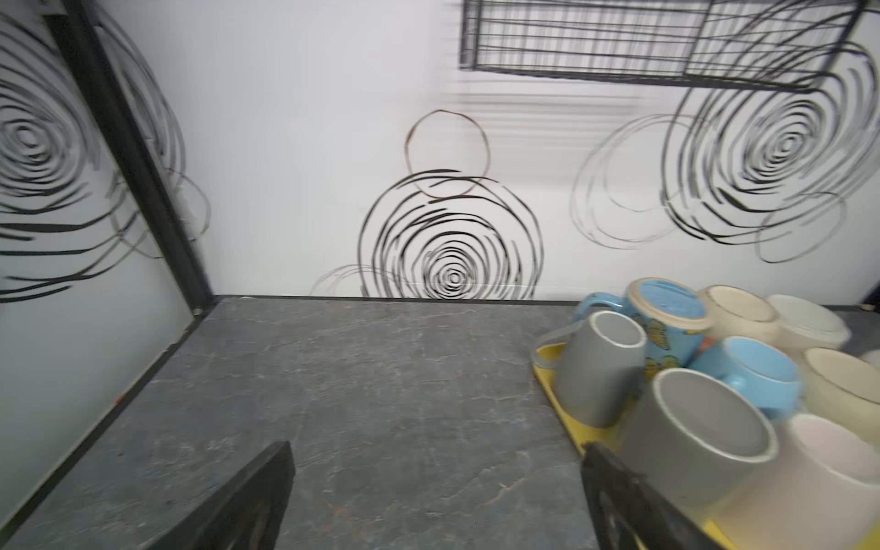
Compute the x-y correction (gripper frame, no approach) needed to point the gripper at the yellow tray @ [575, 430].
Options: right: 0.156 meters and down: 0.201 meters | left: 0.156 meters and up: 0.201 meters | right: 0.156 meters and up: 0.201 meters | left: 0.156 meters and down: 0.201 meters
right: 0.156 meters and down: 0.201 meters
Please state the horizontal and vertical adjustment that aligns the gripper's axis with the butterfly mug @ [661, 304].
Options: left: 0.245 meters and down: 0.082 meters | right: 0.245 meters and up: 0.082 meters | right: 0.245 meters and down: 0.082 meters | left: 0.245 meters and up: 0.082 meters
right: 0.245 meters and down: 0.082 meters
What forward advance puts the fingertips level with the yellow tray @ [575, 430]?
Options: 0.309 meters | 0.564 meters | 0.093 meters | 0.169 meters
0.169 meters
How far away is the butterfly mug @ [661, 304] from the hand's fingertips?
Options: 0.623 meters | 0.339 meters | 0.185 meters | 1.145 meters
0.339 meters
